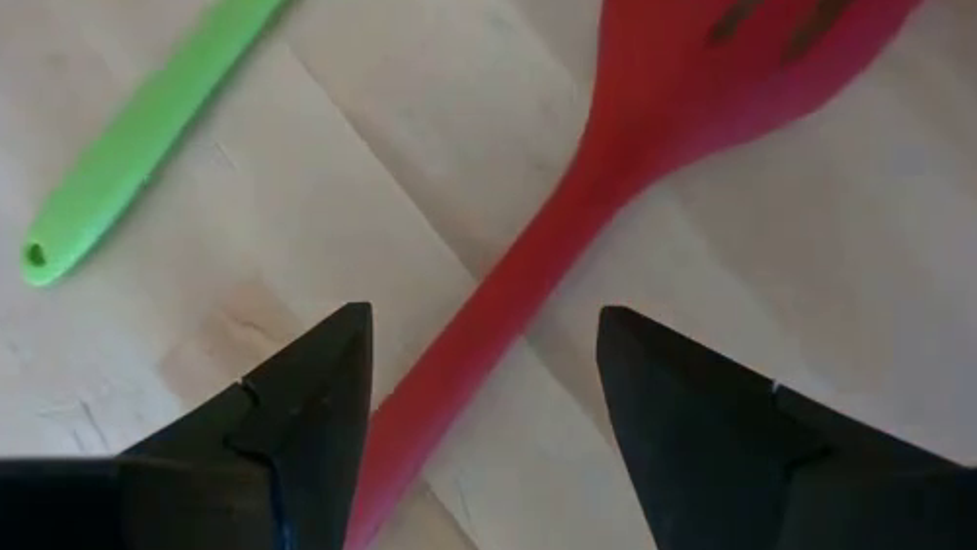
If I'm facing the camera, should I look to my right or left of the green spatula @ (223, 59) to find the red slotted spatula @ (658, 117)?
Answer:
left
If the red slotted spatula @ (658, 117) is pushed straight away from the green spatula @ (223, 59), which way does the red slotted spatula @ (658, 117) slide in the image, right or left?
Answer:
right
